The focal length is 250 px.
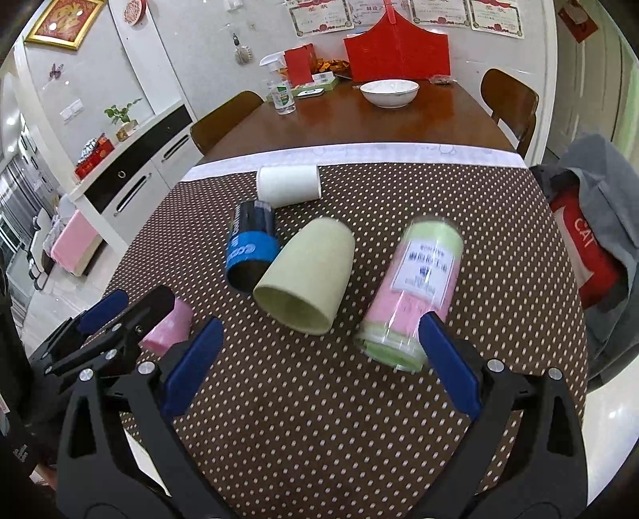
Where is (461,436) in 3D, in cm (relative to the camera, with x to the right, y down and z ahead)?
(12.3, 16.2, 14.2)

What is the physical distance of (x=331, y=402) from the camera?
7.76 inches

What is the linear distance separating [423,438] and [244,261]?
24.8 centimetres

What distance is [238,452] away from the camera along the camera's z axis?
0.175m

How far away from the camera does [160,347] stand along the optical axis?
0.223 metres

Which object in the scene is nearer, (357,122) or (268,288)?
(268,288)

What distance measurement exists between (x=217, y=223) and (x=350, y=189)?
9.21 inches

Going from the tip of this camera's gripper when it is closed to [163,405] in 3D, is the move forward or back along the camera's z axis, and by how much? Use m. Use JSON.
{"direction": "back", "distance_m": 0.074}

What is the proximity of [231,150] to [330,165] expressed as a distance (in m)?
0.345

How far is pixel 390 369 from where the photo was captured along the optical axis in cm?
20.3

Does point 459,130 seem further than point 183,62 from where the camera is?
No

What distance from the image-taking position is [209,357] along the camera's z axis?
94 mm

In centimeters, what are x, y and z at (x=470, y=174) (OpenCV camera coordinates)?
(24.6, -12.5, 33.6)

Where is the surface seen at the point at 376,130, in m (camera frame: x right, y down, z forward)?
(0.124, -0.263, 0.486)

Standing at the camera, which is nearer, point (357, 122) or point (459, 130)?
point (459, 130)

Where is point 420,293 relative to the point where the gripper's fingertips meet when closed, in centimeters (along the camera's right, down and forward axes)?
(7.5, -0.4, 4.7)

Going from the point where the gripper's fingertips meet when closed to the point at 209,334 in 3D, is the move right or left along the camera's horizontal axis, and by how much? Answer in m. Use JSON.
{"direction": "left", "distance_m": 0.051}

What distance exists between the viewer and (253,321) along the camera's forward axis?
0.271m

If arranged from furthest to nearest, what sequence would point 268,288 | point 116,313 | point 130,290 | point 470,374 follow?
point 130,290, point 268,288, point 116,313, point 470,374

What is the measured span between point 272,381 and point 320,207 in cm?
24.7

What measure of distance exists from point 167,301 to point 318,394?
16.0 cm

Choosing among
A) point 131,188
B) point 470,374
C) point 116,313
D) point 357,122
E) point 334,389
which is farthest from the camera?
point 131,188

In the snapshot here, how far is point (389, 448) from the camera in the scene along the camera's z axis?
0.156m

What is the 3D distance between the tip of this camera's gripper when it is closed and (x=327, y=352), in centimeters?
12.0

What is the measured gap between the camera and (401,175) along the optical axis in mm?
369

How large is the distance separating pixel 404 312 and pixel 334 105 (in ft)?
2.248

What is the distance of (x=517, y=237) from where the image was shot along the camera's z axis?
0.244 metres
